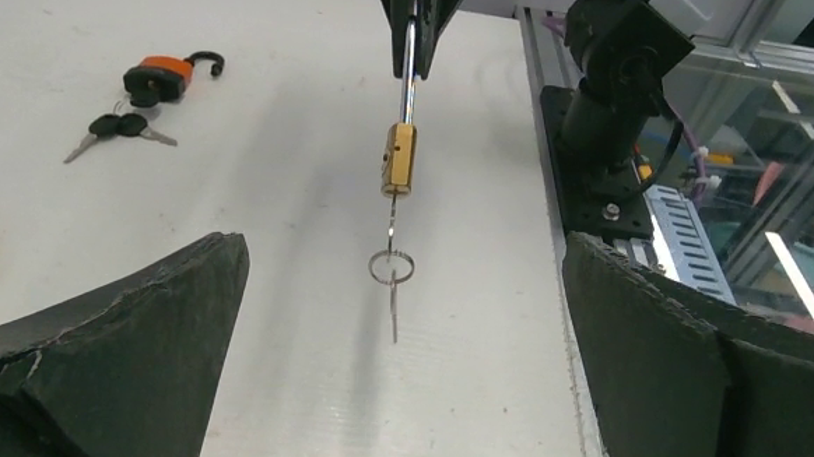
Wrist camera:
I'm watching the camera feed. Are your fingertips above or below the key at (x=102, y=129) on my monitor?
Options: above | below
below
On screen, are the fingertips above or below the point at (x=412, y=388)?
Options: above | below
above
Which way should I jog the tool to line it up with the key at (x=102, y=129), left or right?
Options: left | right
left
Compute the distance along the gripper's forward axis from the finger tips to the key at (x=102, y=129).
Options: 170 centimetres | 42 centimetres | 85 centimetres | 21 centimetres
21 centimetres
